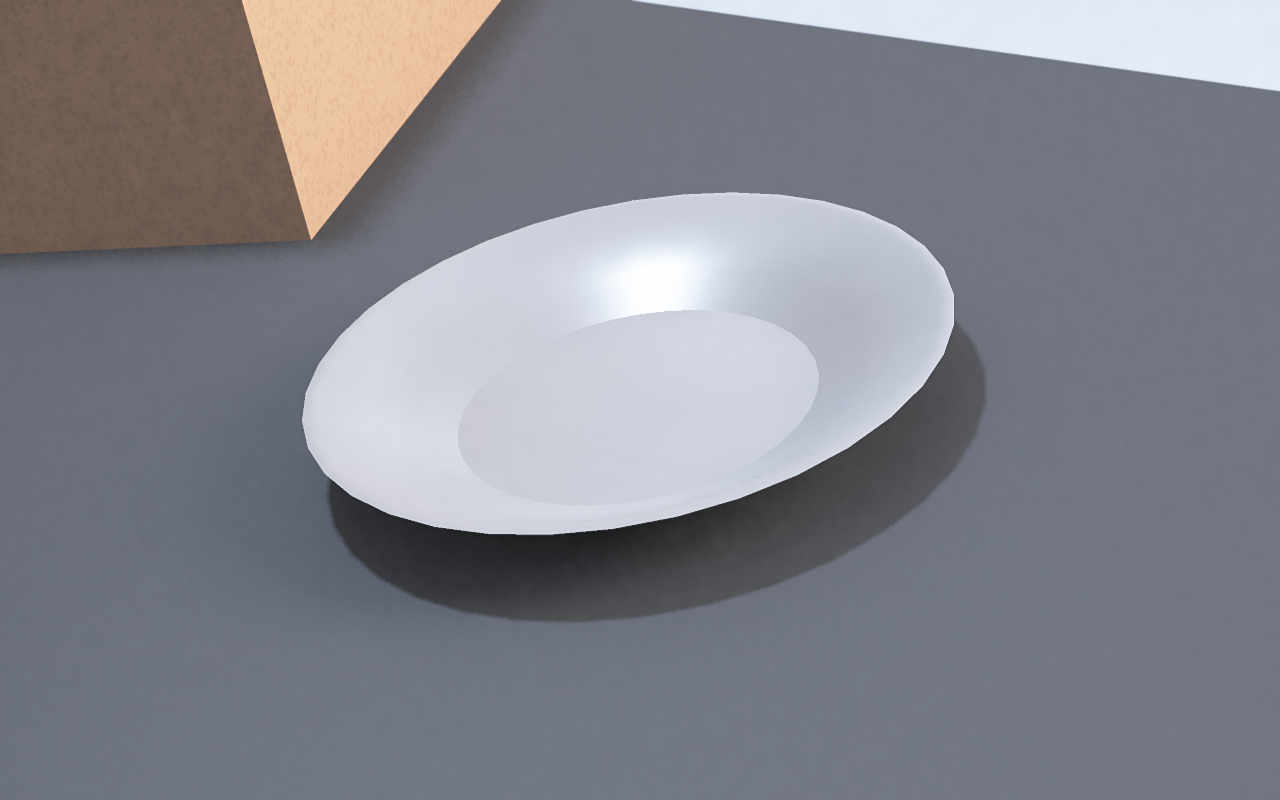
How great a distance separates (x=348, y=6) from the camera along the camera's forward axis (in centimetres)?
76.4

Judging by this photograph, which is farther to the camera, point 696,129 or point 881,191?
point 696,129

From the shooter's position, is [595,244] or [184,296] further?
[184,296]

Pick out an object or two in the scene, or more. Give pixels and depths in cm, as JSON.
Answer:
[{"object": "plate", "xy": [628, 363], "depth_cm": 61.9}]

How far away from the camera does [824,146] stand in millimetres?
723

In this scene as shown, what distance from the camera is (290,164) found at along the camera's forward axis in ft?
2.370

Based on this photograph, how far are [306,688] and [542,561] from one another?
65 millimetres

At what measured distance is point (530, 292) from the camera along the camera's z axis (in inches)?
25.53

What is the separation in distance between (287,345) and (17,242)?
144 millimetres

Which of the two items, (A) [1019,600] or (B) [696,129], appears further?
(B) [696,129]

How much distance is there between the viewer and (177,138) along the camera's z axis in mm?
727

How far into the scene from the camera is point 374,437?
590mm

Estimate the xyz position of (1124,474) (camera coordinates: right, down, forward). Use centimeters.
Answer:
(11.3, 1.7, 53.8)

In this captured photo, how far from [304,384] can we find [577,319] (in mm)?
80

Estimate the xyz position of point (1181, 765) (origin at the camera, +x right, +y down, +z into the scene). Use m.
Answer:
(0.106, 0.071, 0.449)

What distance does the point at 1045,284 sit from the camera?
62.2 centimetres

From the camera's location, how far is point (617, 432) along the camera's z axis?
0.589 meters

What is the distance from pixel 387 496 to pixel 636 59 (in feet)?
0.999
